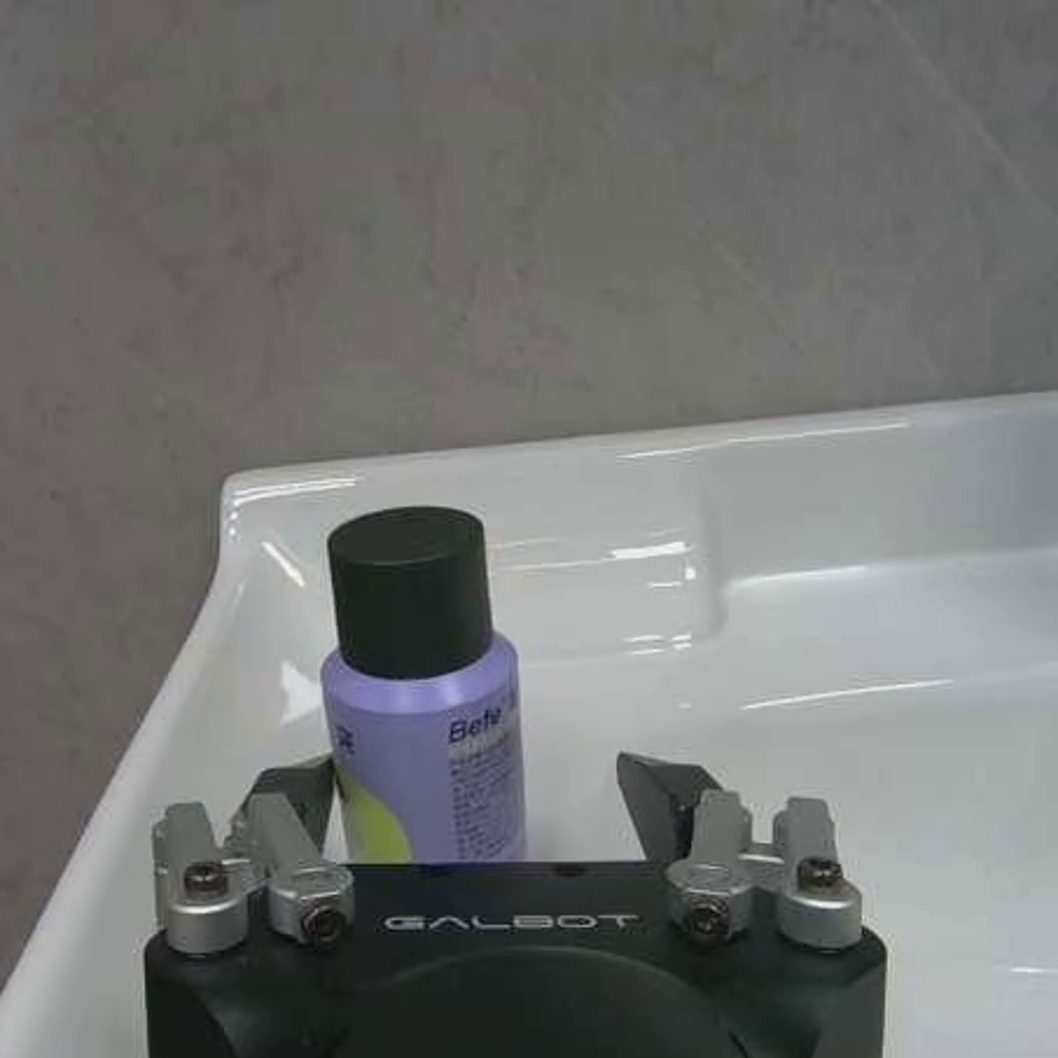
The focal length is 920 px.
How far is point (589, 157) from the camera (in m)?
0.38
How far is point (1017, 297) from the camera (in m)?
0.41
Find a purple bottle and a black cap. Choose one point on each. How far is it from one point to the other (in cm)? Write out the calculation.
Purple bottle: pixel (416, 676), depth ≈ 19.6 cm
Black cap: pixel (412, 561), depth ≈ 19.0 cm
Gap across the image ≈ 2.4 cm
Depth gap = 19.6 − 19.0 = 0.6 cm
Total distance = √(gap across the image² + depth gap²) = √(2.4² + 0.6²) = 2.5 cm
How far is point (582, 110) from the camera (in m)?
0.38
